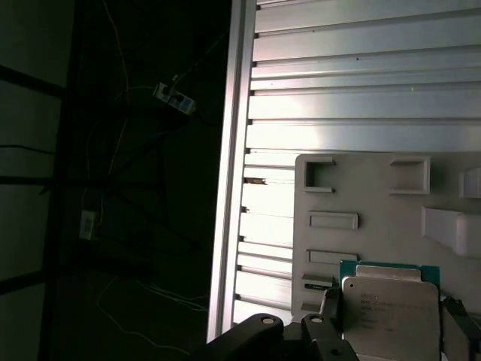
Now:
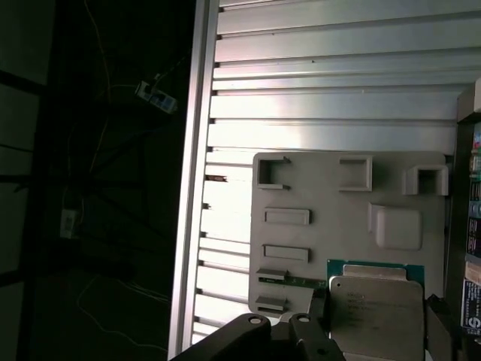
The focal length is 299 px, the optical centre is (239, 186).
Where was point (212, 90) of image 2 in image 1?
[250, 90]
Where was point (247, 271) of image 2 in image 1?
[289, 277]
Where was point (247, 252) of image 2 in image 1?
[289, 257]
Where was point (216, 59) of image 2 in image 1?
[253, 59]
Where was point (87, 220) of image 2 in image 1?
[106, 222]
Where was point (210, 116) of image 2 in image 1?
[248, 117]
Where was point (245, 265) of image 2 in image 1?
[287, 270]
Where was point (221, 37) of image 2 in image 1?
[258, 35]
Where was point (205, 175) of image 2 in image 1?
[243, 178]
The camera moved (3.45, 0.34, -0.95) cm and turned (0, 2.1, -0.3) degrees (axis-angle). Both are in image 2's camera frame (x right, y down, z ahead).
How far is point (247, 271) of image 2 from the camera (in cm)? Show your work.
In image 1: (289, 277)
Lens distortion: small
Corrected for the turn = (289, 277) rotated by (0, -2.1, 0.3) degrees = (277, 277)
Parallax in x = 277 - 247 = 30 px
Pixels from centre = 277 - 239 = 38 px
Depth = (focal length · move right - pixels from centre · move ahead) / parallax = (299 · 3.45 - 38 · (-0.95)) / 30 = (1031.55 - (-36.1)) / 30 = 1067.65 / 30 = 35.6 cm
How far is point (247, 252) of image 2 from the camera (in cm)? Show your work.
In image 1: (289, 257)
Lens distortion: small
Corrected for the turn = (289, 257) rotated by (0, -2.1, 0.3) degrees = (277, 257)
Parallax in x = 277 - 247 = 30 px
Pixels from centre = 277 - 239 = 38 px
Depth = (focal length · move right - pixels from centre · move ahead) / parallax = (299 · 3.45 - 38 · (-0.95)) / 30 = (1031.55 - (-36.1)) / 30 = 1067.65 / 30 = 35.6 cm
